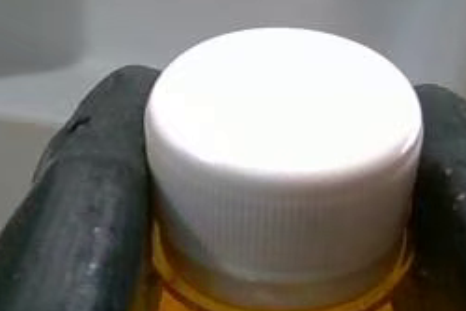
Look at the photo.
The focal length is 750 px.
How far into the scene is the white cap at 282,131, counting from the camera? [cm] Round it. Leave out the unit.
7
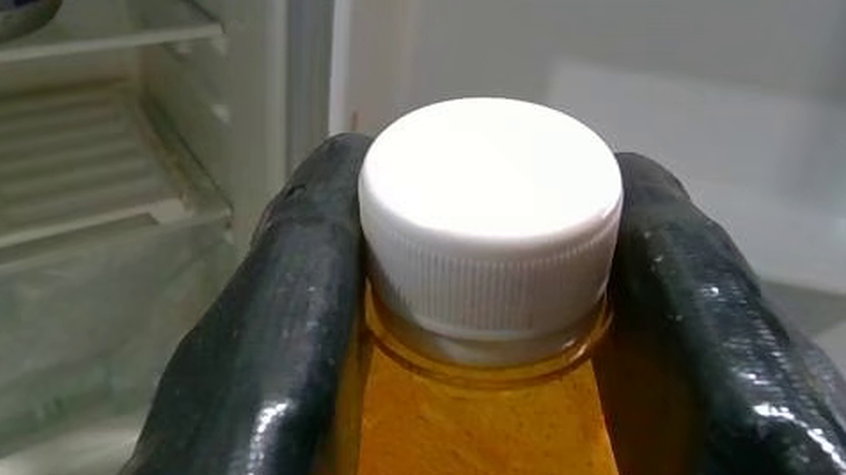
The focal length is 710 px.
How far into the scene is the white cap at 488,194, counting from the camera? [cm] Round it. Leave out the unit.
7
